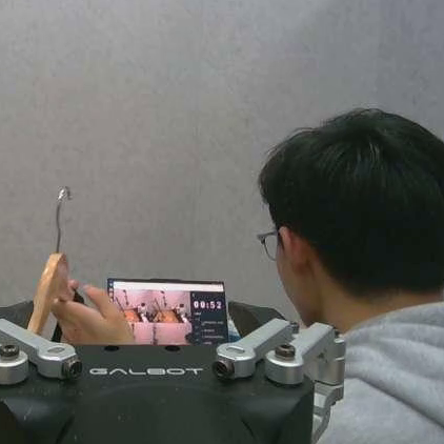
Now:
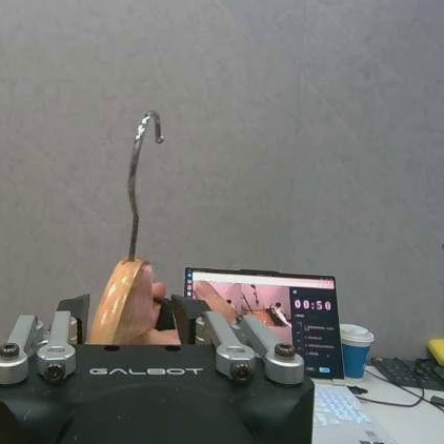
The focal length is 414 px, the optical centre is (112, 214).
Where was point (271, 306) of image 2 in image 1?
[176, 307]
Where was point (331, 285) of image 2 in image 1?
[221, 288]
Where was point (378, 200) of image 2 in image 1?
[258, 221]
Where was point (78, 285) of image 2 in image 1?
[15, 297]
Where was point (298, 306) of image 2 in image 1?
[196, 306]
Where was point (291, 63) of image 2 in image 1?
[190, 113]
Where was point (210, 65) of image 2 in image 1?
[127, 112]
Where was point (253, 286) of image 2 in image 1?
[162, 292]
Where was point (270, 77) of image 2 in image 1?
[174, 123]
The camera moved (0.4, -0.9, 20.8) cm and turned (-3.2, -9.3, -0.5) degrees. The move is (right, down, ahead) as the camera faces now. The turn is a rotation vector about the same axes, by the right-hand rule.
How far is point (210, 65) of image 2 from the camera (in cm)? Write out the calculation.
Same point in image 1: (127, 112)
Lens distortion: small
With the camera's turn undone = (127, 112) rotated by (3.2, 9.3, 0.5) degrees = (197, 85)
Shift in y = 85 - 65 = 20 px
Pixels from centre = 85 - 214 = -129 px
Depth = (focal length × move down - pixels from centre × move ahead) / shift = (414 × (-0.9) - (-129) × 20.8) / 20 = (-372.6 - (-2683.2)) / 20 = 2310.6 / 20 = 115.5 cm
